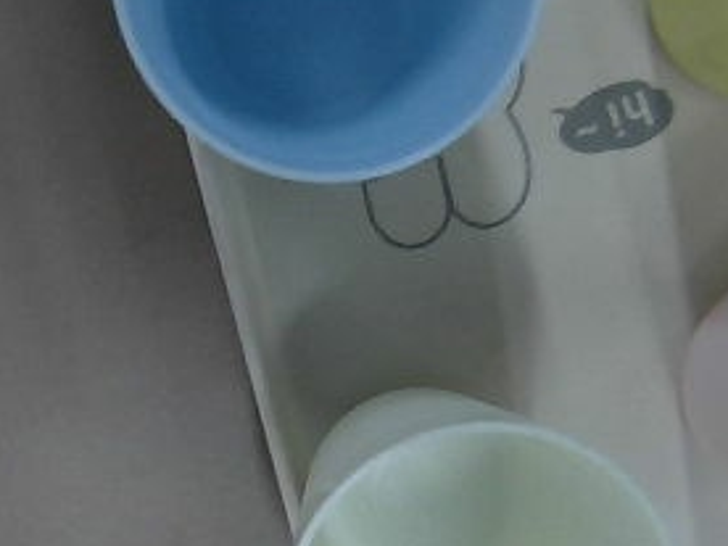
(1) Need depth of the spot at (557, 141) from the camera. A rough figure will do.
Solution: It's 0.31 m away.
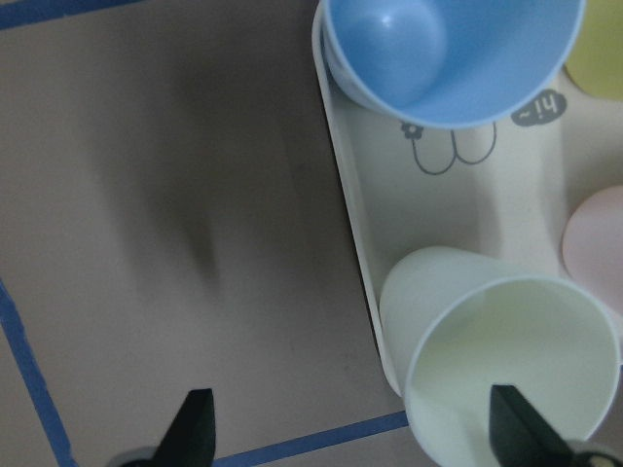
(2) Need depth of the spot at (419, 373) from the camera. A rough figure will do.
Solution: It's 0.21 m away.
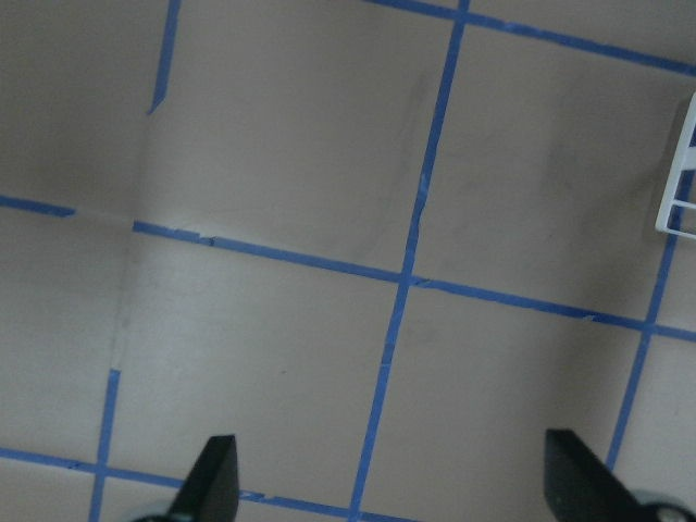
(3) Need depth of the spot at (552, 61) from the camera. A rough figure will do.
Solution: It's 0.44 m away.
